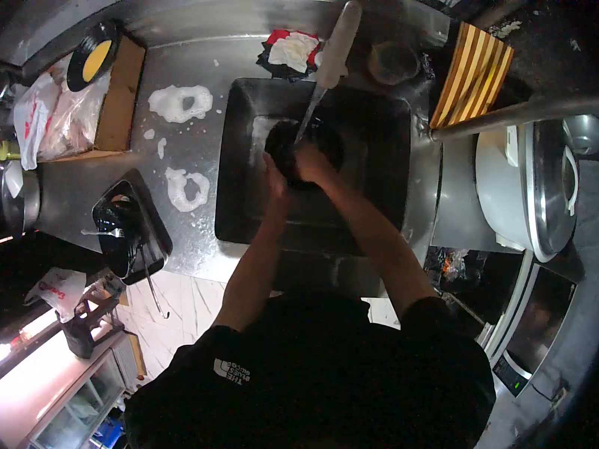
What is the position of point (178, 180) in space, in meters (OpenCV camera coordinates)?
(-0.288, -0.106, 0.492)

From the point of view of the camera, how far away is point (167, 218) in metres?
0.508

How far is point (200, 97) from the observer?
45.3 cm

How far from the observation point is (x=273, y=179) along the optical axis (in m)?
0.512

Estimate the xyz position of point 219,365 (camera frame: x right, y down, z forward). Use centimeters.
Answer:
(-8.7, 16.5, 21.8)

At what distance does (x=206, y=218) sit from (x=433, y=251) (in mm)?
921

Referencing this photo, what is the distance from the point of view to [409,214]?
0.534m

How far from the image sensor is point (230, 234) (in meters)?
0.819

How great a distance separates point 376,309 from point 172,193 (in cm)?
60.1

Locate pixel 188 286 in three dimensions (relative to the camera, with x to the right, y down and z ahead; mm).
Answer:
(-743, 432, 1384)

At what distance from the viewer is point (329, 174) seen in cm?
50.8

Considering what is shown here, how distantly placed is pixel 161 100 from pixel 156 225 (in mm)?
330

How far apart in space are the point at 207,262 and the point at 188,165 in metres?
0.243

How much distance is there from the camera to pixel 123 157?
1.541ft

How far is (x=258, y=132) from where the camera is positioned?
796 millimetres

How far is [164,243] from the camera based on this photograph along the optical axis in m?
0.510
